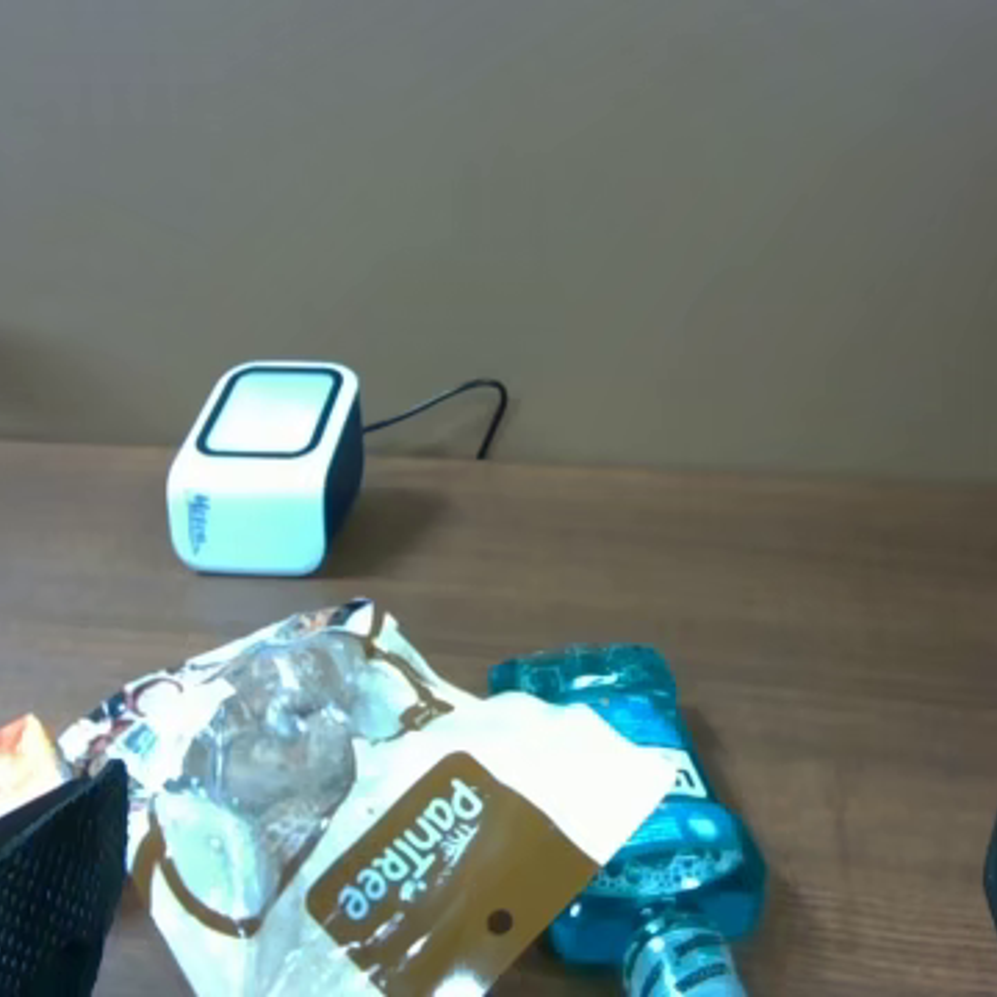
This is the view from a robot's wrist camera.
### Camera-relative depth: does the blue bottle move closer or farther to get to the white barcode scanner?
farther

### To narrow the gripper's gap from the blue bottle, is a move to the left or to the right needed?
right

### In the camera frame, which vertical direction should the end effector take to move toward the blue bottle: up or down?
down

